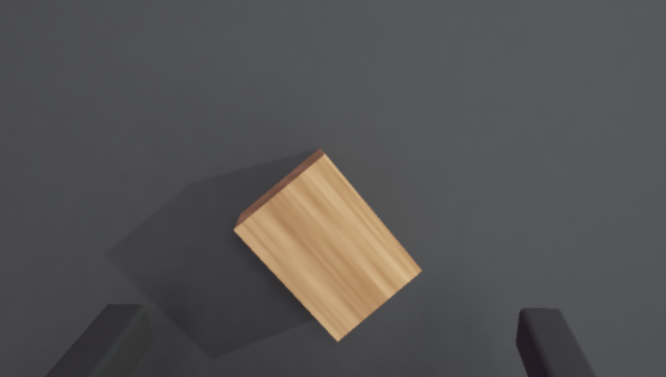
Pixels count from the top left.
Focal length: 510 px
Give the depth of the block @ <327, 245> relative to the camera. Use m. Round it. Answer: 0.14 m.
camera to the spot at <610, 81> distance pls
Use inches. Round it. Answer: 6 in.
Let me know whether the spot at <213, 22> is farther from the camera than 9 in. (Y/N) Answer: N.
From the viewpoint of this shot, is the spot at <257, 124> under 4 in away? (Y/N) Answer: N.
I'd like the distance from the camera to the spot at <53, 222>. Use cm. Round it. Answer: 15 cm.
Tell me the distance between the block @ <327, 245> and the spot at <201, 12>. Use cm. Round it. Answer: 7 cm.
